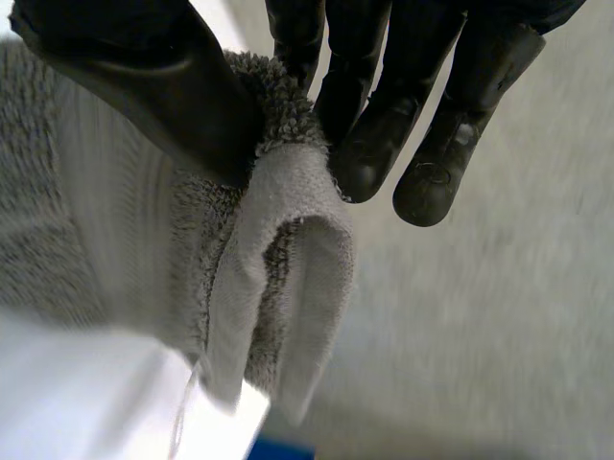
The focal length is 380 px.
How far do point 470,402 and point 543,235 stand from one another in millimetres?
368

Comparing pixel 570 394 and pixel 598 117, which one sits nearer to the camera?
pixel 598 117

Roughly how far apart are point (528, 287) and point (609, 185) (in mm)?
192

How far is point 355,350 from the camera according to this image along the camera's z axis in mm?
774

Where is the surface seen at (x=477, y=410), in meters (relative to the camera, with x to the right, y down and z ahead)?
(0.341, 0.361, 0.735)

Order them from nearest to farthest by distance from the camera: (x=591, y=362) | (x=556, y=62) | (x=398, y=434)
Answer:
(x=556, y=62)
(x=591, y=362)
(x=398, y=434)

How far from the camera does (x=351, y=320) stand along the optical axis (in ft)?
2.46

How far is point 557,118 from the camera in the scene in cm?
52.0

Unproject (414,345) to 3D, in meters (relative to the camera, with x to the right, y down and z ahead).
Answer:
(0.214, 0.229, 0.727)

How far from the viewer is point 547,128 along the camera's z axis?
1.734ft

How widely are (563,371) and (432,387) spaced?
0.23 metres

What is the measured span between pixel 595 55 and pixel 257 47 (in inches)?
18.57

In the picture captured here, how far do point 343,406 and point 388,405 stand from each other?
0.10 m

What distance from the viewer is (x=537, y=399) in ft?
2.25

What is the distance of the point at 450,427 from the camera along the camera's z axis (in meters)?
0.77

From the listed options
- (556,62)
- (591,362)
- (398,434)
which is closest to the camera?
(556,62)

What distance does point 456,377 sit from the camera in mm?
722

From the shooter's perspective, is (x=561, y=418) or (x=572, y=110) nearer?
(x=572, y=110)

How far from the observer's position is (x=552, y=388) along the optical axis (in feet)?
2.19

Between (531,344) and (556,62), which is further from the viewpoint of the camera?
(531,344)

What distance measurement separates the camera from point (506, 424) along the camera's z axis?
72.5 centimetres

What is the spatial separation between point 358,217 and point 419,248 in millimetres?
119

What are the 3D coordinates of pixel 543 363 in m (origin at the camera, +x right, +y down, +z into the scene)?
(0.421, 0.241, 0.657)
